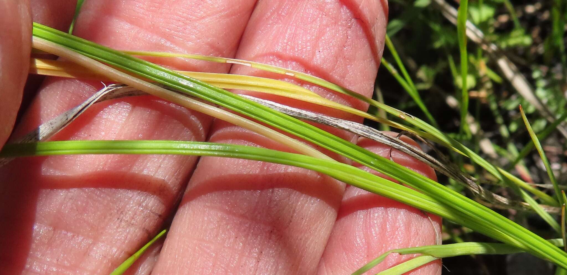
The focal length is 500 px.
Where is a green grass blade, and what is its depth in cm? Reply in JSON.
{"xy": [381, 106], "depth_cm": 6.9}
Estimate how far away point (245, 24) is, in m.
0.078
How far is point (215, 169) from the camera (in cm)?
7.2
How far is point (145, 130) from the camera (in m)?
0.073
